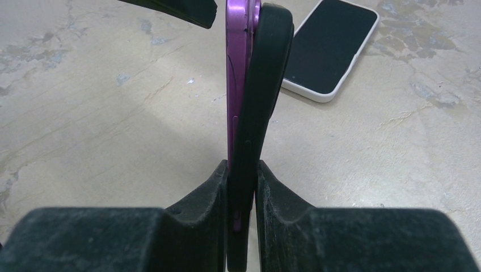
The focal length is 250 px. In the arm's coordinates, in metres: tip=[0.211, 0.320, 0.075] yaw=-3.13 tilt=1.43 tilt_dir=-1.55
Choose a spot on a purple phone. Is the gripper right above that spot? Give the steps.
Purple phone: at (238, 85)
Spot straight below the gripper: (242, 165)
Offset right in the picture ≈ 0.006 m
Offset up in the picture ≈ 0.001 m
Picture right, in the arm's axes = (cos(yaw), sin(yaw)) = (cos(-3.13), sin(-3.13)) = (-1.000, -0.012)
Picture up, in the arm's axes = (-sin(yaw), cos(yaw)) = (0.012, -1.000)
Move = offset right * picture right + offset up * picture up = 0.006 * (-1.000, -0.012) + 0.001 * (0.012, -1.000) = (-0.006, -0.001) m
New position = tip + move = (0.211, 0.320) + (-0.006, -0.001) = (0.205, 0.319) m
Length of the move = sqrt((-0.006)^2 + (-0.001)^2) = 0.006 m
Lined up (within 0.02 m)? 0.006 < 0.02, so yes
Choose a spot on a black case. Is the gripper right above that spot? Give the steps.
Black case: at (271, 85)
Spot straight below the gripper: (242, 165)
Offset right in the picture ≈ 0.018 m
Offset up in the picture ≈ -0.002 m
Picture right, in the arm's axes = (cos(yaw), sin(yaw)) = (cos(-3.13), sin(-3.13)) = (-1.000, -0.012)
Picture up, in the arm's axes = (-sin(yaw), cos(yaw)) = (0.012, -1.000)
Move = offset right * picture right + offset up * picture up = 0.018 * (-1.000, -0.012) + (-0.002) * (0.012, -1.000) = (-0.018, 0.002) m
New position = tip + move = (0.211, 0.320) + (-0.018, 0.002) = (0.193, 0.322) m
Length of the move = sqrt((-0.018)^2 + 0.002^2) = 0.018 m
Lined up (within 0.02 m)? 0.018 < 0.02, so yes
